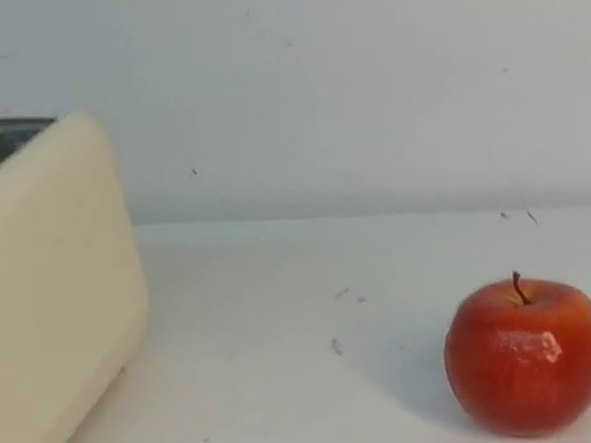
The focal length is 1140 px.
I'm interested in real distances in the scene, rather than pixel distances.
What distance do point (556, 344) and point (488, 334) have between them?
0.033 meters

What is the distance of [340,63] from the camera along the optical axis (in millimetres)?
834

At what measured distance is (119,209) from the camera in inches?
25.92

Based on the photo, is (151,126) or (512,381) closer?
(512,381)

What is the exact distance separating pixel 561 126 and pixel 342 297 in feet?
0.679

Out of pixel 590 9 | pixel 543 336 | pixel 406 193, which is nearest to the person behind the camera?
pixel 543 336

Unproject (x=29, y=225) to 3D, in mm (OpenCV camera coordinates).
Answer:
(-131, 2, 561)

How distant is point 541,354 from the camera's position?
0.552 metres

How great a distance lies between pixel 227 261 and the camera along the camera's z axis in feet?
2.721

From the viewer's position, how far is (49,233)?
1.906 feet

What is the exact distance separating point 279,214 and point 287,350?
21.5cm

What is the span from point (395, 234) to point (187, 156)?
0.576 ft

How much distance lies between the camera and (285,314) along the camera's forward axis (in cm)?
74.3

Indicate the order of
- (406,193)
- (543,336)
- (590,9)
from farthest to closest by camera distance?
(406,193) → (590,9) → (543,336)

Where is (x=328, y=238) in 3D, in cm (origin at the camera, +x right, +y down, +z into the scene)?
(2.4, 1.3, 84.6)

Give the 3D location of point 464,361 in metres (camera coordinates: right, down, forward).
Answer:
(0.084, 0.070, 0.572)

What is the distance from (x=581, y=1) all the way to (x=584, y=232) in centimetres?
15.4

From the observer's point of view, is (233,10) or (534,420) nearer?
(534,420)

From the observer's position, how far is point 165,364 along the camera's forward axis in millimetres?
701

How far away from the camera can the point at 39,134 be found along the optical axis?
0.620 meters

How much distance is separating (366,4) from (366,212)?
0.159m

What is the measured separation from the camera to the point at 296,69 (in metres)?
0.842
